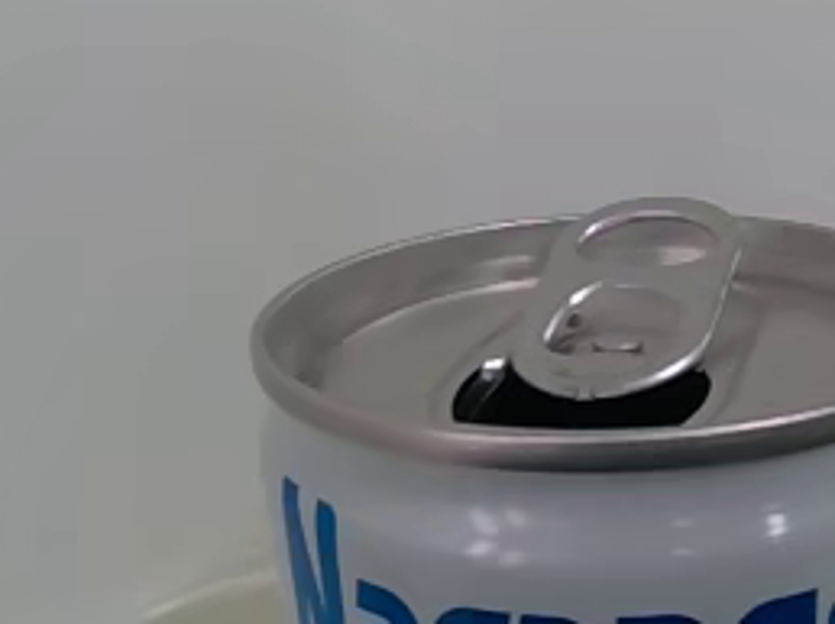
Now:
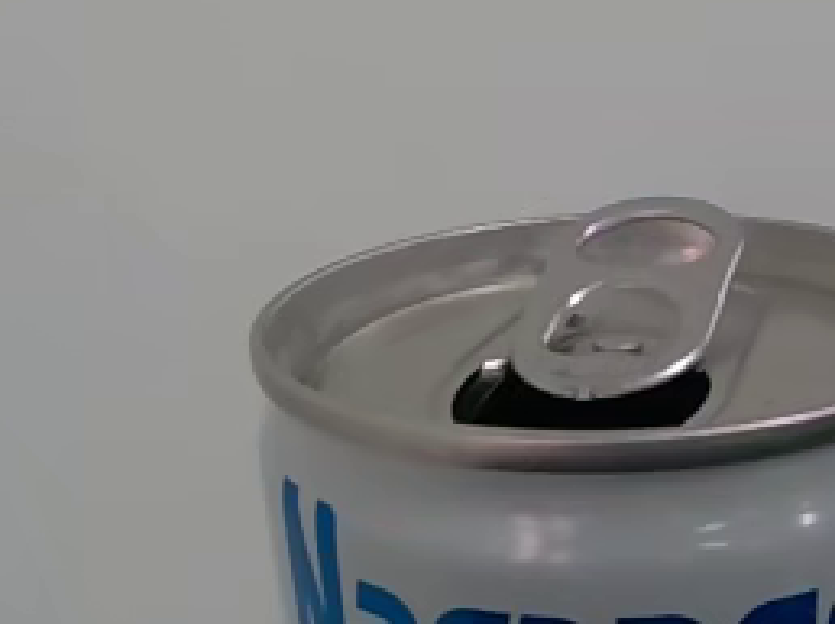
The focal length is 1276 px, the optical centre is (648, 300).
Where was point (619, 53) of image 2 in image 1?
out of view
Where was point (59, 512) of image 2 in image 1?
[552, 65]
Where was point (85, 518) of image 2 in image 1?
[563, 72]
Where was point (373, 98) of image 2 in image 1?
out of view
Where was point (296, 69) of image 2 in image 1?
out of view
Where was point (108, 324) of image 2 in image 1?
out of view
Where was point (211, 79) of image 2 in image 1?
out of view
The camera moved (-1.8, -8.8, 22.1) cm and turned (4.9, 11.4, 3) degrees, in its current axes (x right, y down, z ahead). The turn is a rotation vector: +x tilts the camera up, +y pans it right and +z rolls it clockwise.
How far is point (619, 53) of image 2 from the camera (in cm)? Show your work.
In image 1: out of view, so can't triangulate
Depth ≈ 35.6 cm
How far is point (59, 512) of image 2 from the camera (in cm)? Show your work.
In image 1: (552, 65)
Lens distortion: small
With the camera's turn undone = (552, 65) rotated by (-4.9, -11.4, -3) degrees = (282, 182)
Disparity in y = 182 - 512 = -330 px
Pixels from centre = 182 - 300 = -118 px
Depth = (focal length × move down - pixels from centre × move ahead) / disparity = (1276 × (-8.8) - (-118) × 22.1) / (-330) = (-11228.8 - (-2607.8)) / (-330) = -8621 / (-330) = 26.1 cm
